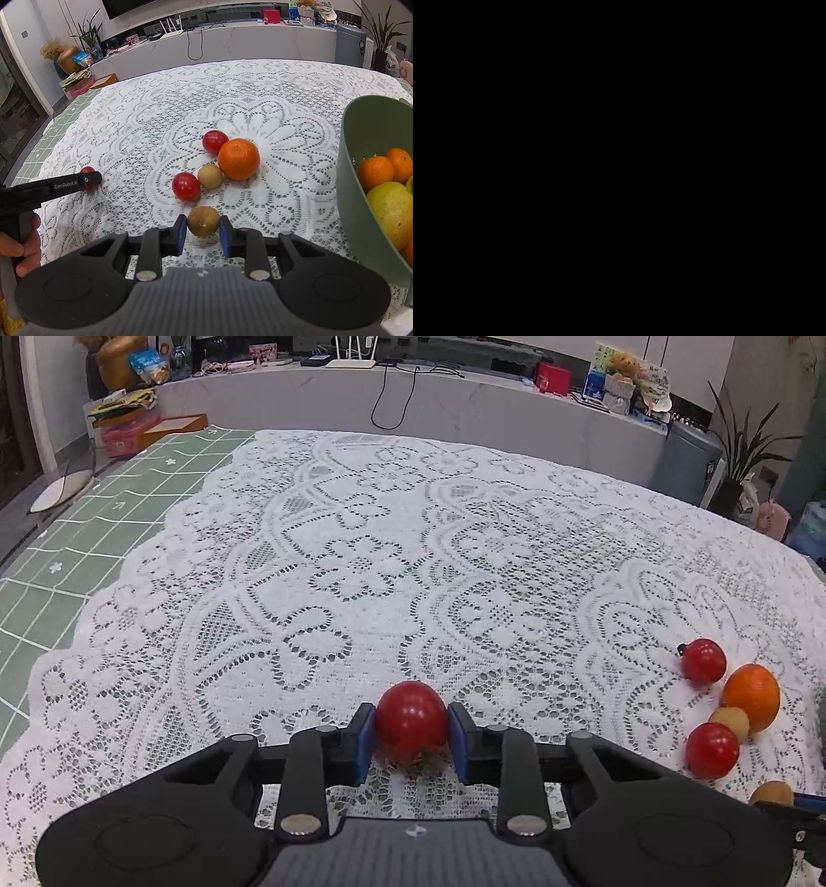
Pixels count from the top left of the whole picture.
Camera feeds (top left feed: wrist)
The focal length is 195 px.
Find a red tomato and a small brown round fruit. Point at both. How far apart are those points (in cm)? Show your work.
Red tomato: at (186, 186), depth ≈ 18.9 cm
Small brown round fruit: at (203, 224), depth ≈ 13.3 cm
Offset in the image plane ≈ 2.8 cm
Depth offset = 18.9 - 13.3 = 5.6 cm
Distance = sqrt(offset in the image plane^2 + depth offset^2) = sqrt(2.8^2 + 5.6^2) = 6.3 cm
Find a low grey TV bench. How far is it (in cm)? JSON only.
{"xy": [232, 41], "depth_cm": 129.0}
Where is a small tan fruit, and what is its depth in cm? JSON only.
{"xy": [209, 176], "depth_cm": 19.4}
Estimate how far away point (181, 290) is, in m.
0.05
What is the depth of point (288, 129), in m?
0.24
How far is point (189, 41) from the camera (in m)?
1.35
